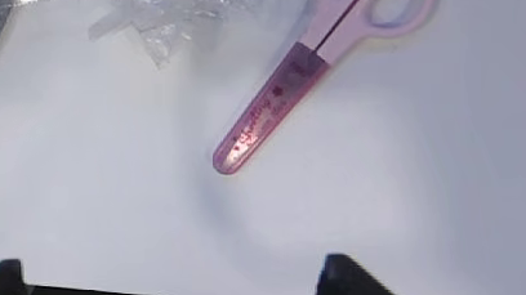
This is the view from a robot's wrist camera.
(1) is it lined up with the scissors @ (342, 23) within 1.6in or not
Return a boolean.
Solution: False
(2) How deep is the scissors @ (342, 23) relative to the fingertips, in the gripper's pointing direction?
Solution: 168mm
